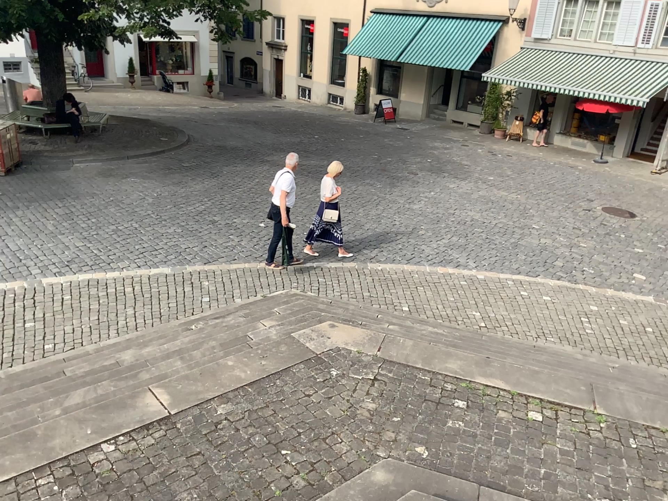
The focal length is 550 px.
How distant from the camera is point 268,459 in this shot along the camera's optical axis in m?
3.17

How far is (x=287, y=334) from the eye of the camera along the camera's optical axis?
458 cm

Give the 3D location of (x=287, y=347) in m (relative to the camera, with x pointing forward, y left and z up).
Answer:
(4.37, 0.33, -0.76)

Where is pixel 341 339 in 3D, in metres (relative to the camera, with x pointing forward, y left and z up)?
(4.47, -0.11, -0.71)

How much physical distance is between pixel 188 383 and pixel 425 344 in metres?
1.87

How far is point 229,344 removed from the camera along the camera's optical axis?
14.8 ft

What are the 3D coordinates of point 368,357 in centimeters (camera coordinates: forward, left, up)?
(424, -30, -82)

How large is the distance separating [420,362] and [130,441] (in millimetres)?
2112

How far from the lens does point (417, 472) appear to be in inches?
118

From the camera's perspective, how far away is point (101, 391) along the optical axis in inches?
153

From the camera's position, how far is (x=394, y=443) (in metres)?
3.36

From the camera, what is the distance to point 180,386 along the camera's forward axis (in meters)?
3.82

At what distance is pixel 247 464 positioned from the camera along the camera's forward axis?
3.12 m

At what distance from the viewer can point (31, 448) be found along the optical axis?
314cm
